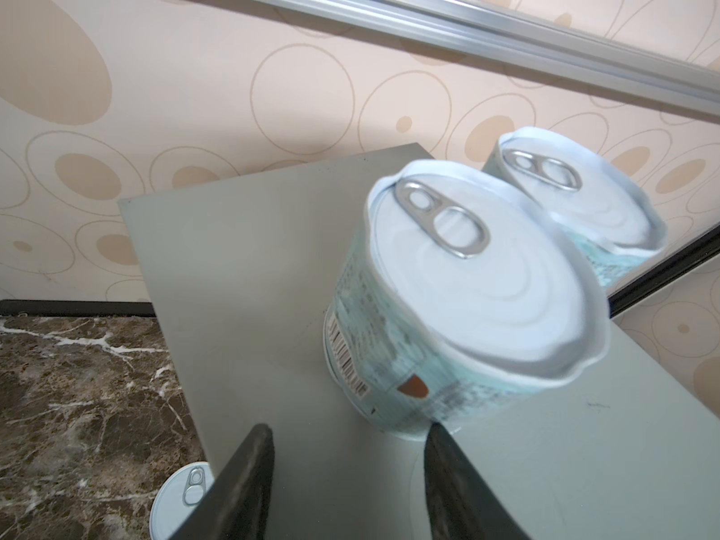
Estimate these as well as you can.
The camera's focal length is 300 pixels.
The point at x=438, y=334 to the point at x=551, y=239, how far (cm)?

roughly 6.4 centimetres

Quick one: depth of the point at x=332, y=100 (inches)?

roughly 12.1 inches

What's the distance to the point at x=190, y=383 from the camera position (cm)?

roughly 10.3 centimetres

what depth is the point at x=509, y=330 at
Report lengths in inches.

roughly 3.0 inches

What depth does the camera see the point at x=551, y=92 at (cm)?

roughly 34.1 centimetres

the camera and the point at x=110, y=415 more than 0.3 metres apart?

yep

